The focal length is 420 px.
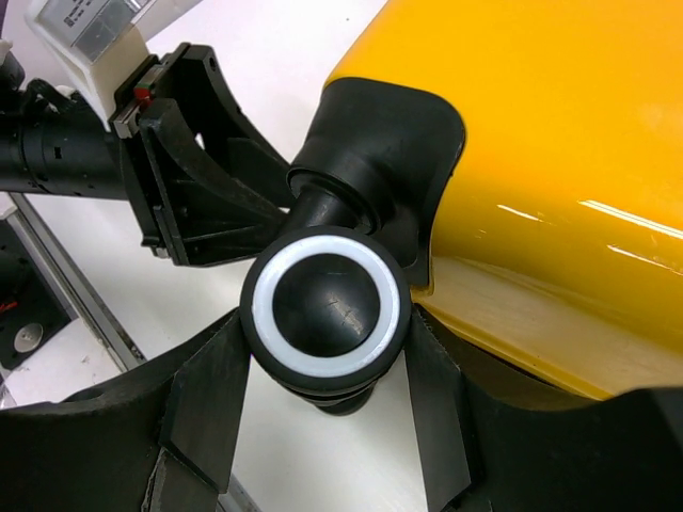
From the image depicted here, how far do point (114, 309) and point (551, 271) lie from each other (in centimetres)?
40.5

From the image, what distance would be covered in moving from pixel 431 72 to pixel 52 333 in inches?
17.22

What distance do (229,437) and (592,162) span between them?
0.431 feet

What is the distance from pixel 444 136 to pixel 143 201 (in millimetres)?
167

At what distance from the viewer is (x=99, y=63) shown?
17.5cm

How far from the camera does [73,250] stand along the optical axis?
46.2 centimetres

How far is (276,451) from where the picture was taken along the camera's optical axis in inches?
12.62

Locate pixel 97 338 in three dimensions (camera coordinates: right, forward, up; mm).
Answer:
(-236, 401, -76)

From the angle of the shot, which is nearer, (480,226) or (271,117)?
(480,226)

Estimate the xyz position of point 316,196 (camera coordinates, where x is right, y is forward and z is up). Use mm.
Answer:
(-10, 151, 22)

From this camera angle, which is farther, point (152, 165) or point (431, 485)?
point (152, 165)

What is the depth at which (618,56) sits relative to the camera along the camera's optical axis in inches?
5.42

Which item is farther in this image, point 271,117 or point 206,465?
point 271,117

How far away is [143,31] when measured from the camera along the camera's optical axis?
0.650 m

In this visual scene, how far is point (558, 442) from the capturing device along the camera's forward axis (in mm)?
47

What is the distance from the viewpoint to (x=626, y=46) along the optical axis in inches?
5.45

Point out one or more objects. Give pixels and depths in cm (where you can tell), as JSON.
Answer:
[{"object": "white ring", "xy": [326, 308]}, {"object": "luggage shell", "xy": [554, 139], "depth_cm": 13.0}]

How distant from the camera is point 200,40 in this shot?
1.960 ft
